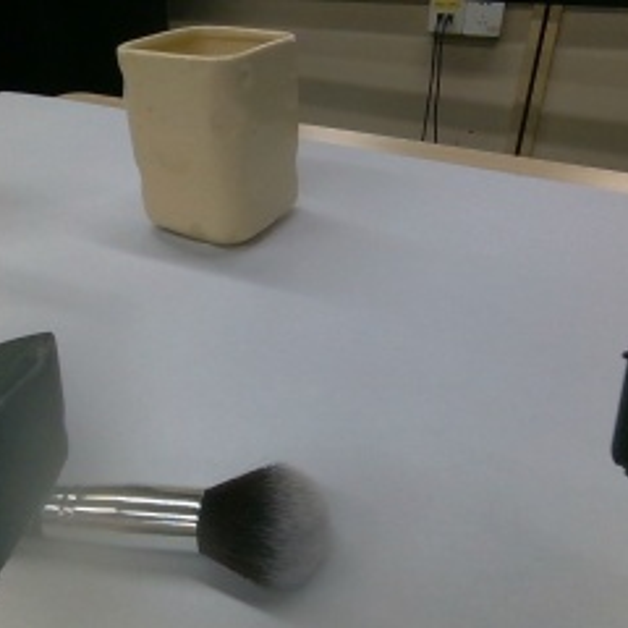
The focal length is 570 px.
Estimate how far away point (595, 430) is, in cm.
21.7
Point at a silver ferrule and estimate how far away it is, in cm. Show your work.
Location: (126, 508)
Edge pixels: (121, 488), (121, 529)
Apparent size = 529 - 488 = 41 px
Actual size ≈ 1.3 cm
Depth = focal length * actual size / apparent size = 570 * 1.3 / 41 = 18.1 cm
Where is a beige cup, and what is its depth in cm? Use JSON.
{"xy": [208, 74], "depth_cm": 28.0}
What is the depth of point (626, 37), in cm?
123.6
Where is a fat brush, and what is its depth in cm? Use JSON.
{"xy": [255, 524], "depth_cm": 16.3}
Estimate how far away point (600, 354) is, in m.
0.254
